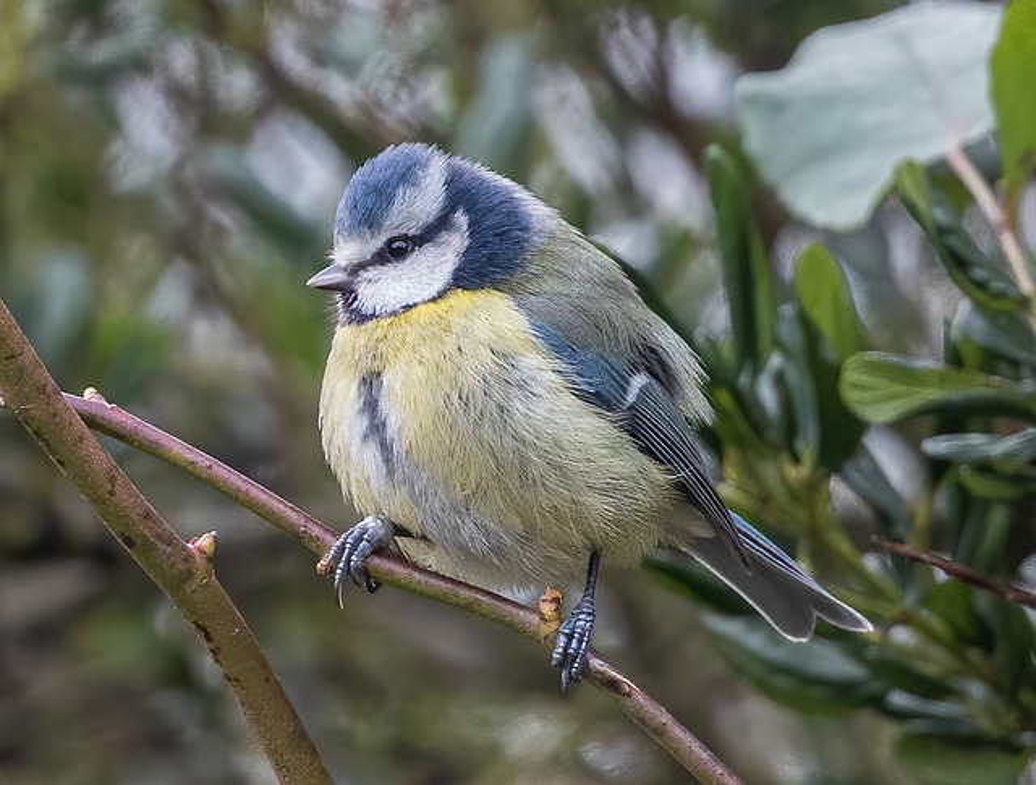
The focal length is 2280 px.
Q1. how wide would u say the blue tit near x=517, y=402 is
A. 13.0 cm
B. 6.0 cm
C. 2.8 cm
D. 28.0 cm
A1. B

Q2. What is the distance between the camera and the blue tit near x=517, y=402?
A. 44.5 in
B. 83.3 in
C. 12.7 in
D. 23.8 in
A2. C

